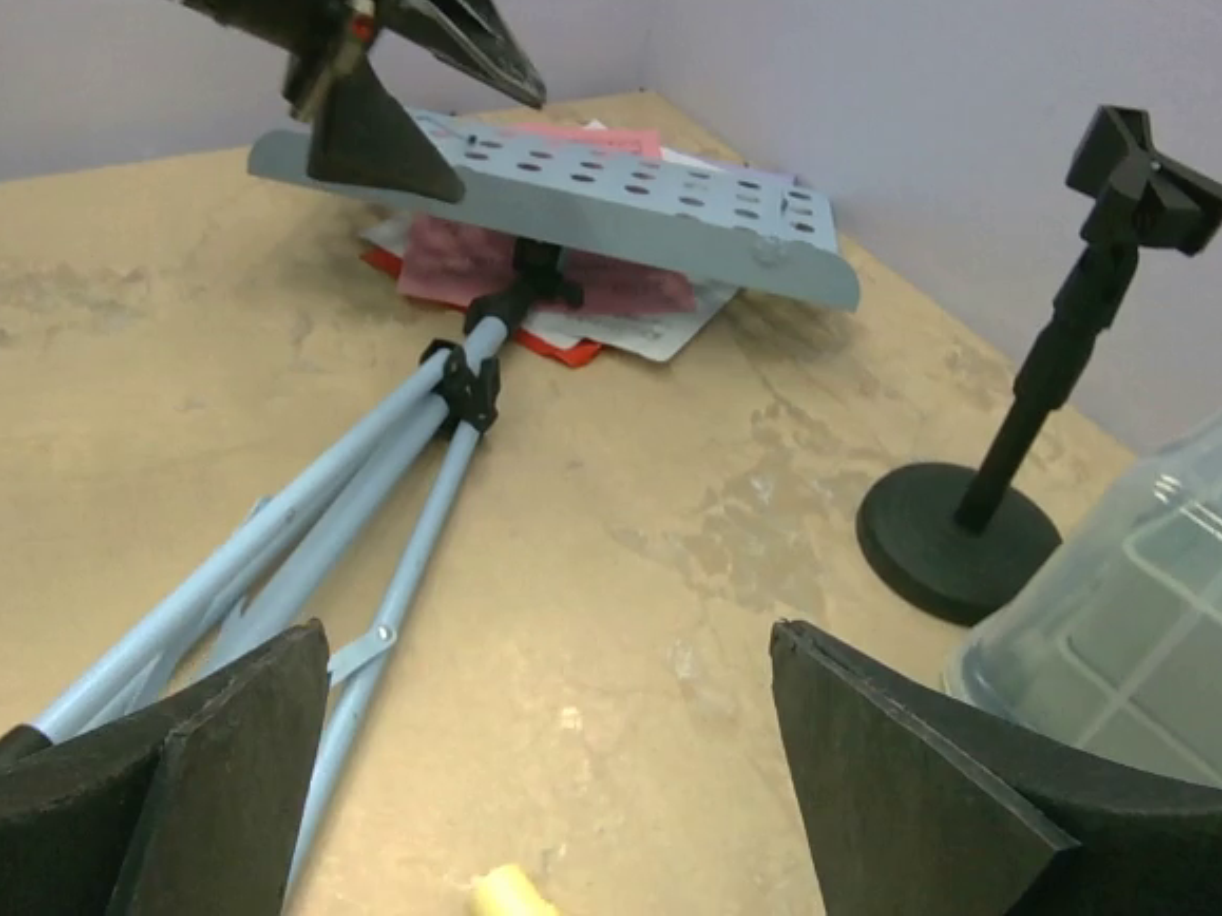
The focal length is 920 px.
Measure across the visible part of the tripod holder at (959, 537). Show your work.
Real size ≈ 23.2 cm
Opposite edges: (912, 603), (1176, 164)
Apparent size = √((1176 − 912)² + (603 − 164)²) = 512 px
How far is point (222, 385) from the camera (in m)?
0.57
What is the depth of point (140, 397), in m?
0.55
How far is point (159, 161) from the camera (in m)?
0.78
